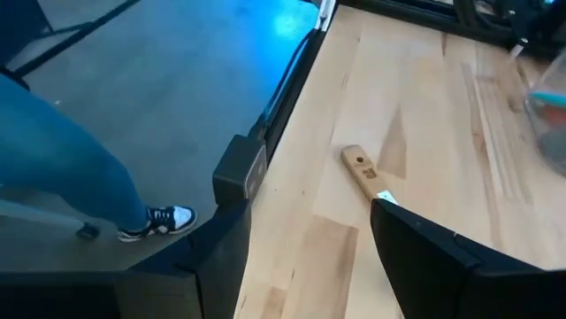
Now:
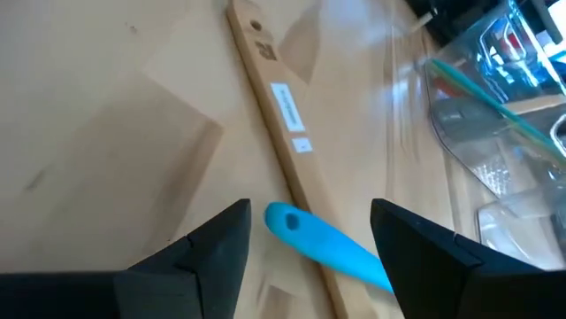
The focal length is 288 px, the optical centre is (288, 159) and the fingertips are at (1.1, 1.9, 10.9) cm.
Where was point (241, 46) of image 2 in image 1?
[355, 176]
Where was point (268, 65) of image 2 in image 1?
[373, 182]
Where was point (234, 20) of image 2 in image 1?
[347, 162]
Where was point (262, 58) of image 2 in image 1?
[368, 180]
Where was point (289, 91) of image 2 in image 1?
[390, 194]
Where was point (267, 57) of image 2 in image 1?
[371, 177]
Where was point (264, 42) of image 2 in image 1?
[367, 168]
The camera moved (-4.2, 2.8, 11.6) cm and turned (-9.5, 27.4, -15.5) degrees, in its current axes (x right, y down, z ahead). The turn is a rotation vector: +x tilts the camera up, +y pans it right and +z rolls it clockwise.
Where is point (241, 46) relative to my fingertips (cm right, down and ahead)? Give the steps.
Same point in image 1: (355, 176)
Lens distortion: small
Corrected for the turn = (355, 176) rotated by (9.5, -27.4, 15.5) degrees = (216, 126)
Parallax in y = 126 − 46 = 80 px
Pixels from centre = 126 − 159 = -33 px
Depth = (focal length × move down − pixels from centre × move ahead) / parallax = (288 × 2.8 − (-33) × 11.6) / 80 = (806.4 − (-382.8)) / 80 = 1189.2 / 80 = 14.9 cm
Right of the camera = (x − centre x) × depth / focal length = (241 − 288) × 14.9 / 288 = -2.4 cm
Down from the camera = (y − centre y) × depth / focal length = (46 − 159) × 14.9 / 288 = -5.8 cm
From the fingertips = (right, down, depth) − fingertips = (-2.4, -5.8, 14.9) − (1.1, 1.9, 10.9) = (-3.5, -7.7, 4.0) cm
Would closing now pinch that exact spot? no
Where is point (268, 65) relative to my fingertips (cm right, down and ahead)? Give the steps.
Same point in image 1: (373, 182)
Lens distortion: small
Corrected for the turn = (373, 182) rotated by (9.5, -27.4, 15.5) degrees = (231, 137)
Parallax in y = 137 − 65 = 72 px
Pixels from centre = 137 − 159 = -22 px
Depth = (focal length × move down − pixels from centre × move ahead) / parallax = (288 × 2.8 − (-22) × 11.6) / 72 = (806.4 − (-255.2)) / 72 = 1061.6 / 72 = 14.7 cm
Right of the camera = (x − centre x) × depth / focal length = (268 − 288) × 14.7 / 288 = -1.0 cm
Down from the camera = (y − centre y) × depth / focal length = (65 − 159) × 14.7 / 288 = -4.8 cm
From the fingertips = (right, down, depth) − fingertips = (-1.0, -4.8, 14.7) − (1.1, 1.9, 10.9) = (-2.1, -6.7, 3.8) cm
Would closing now pinch that exact spot? no
